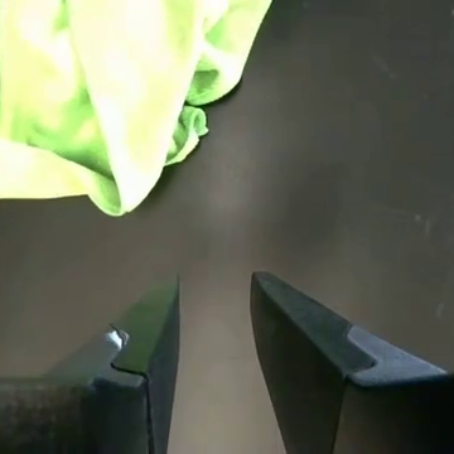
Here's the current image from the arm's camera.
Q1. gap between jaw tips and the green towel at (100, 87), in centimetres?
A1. 18.1 cm.

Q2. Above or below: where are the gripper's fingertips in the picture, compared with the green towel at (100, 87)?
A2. Below.

